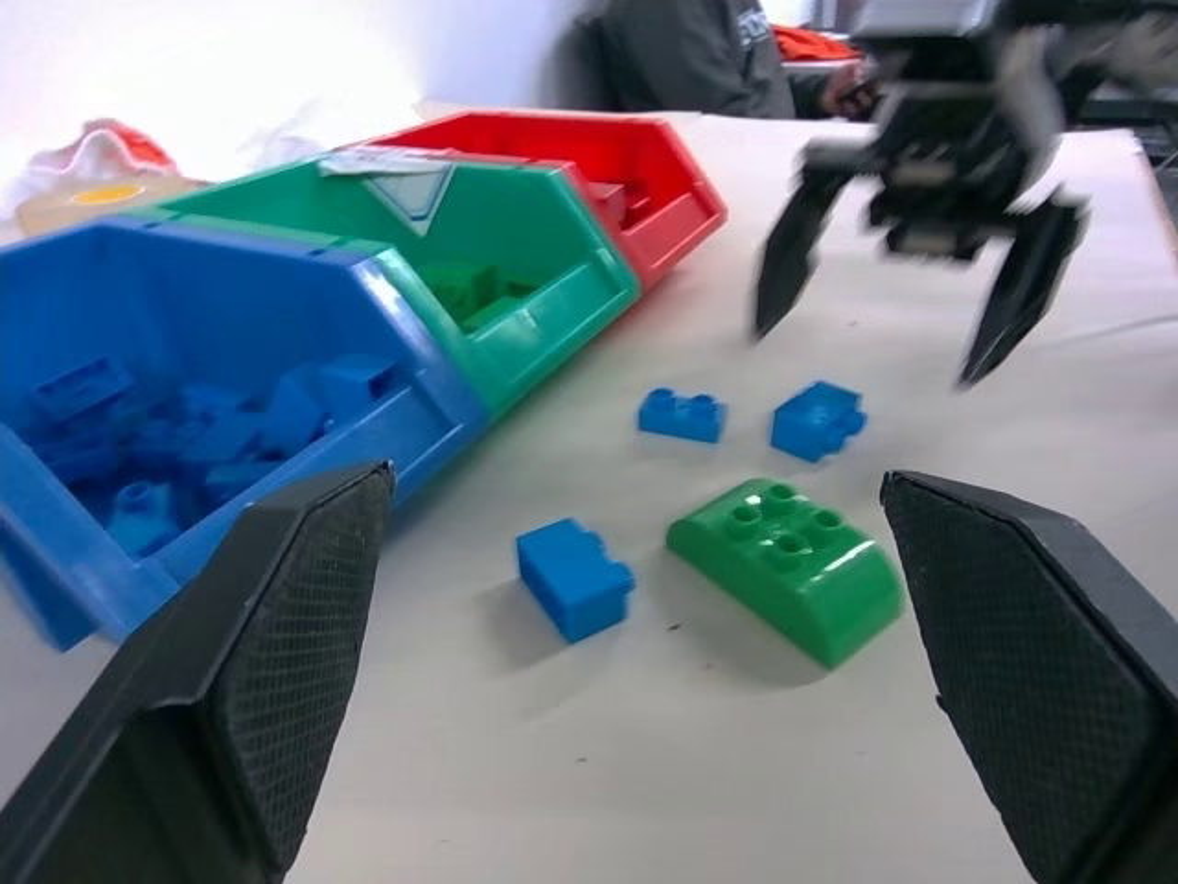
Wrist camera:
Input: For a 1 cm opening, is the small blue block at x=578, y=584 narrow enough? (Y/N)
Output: N
